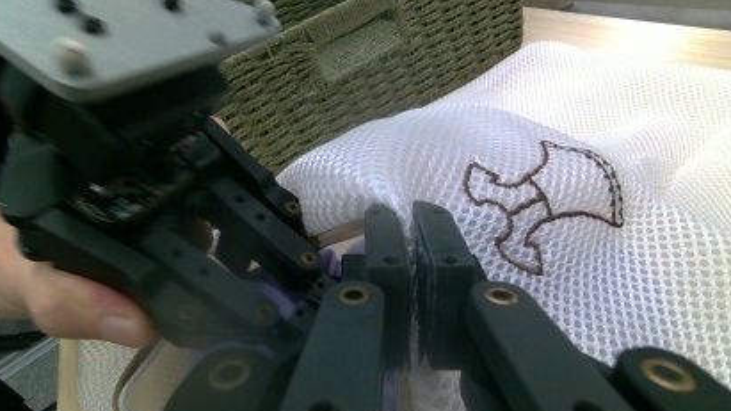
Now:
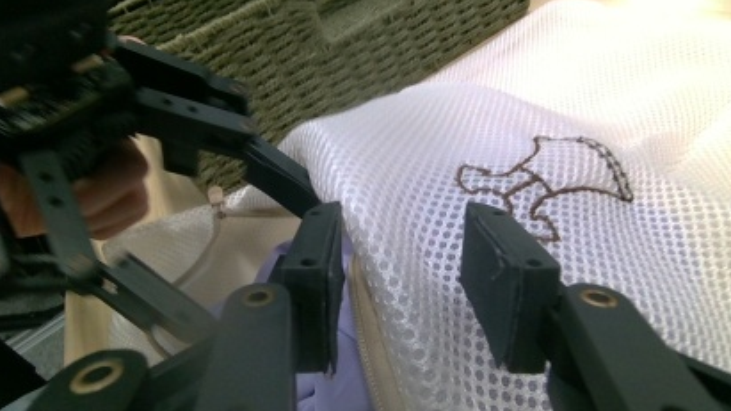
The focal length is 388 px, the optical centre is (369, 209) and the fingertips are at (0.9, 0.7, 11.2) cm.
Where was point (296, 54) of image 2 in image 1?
[295, 92]
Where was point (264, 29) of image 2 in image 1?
[264, 70]
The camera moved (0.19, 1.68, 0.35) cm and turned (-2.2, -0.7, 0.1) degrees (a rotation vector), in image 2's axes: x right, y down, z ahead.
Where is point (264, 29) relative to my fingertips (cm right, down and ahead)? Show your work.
Same point in image 1: (264, 70)
Lens distortion: small
Corrected for the turn = (264, 70) rotated by (2.2, 0.7, -0.1) degrees = (267, 54)
Shift in y = 54 - 29 = 25 px
Pixels from centre = 54 - 209 = -155 px
Depth = (focal length * move down - pixels from centre * move ahead) / shift = (388 * 1.68 - (-155) * 0.35) / 25 = (651.84 - (-54.25)) / 25 = 706.09 / 25 = 28.2 cm
Right of the camera = (x - centre x) * depth / focal length = (264 - 369) * 28.2 / 388 = -7.6 cm
Down from the camera = (y - centre y) * depth / focal length = (29 - 209) * 28.2 / 388 = -13.1 cm
From the fingertips = (right, down, depth) - fingertips = (-7.6, -13.1, 28.2) - (0.9, 0.7, 11.2) = (-8.5, -13.8, 17.0) cm
If I closed now, would that point be between the fingertips? no
